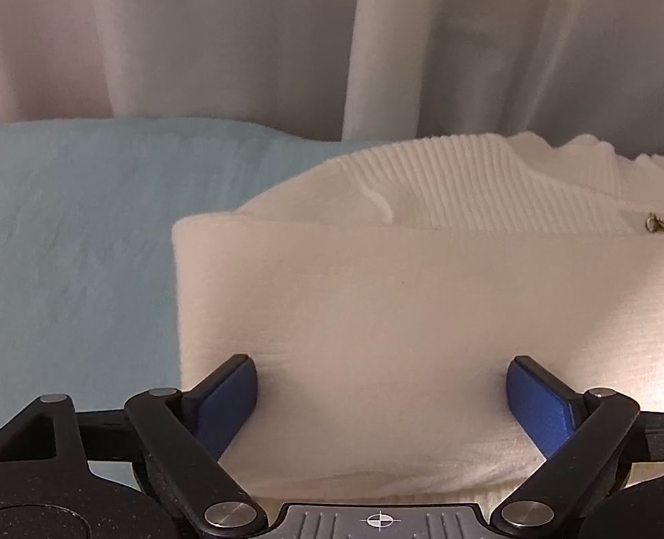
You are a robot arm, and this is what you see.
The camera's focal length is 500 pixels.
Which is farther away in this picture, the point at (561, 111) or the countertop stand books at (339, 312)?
Can't see any countertop stand books

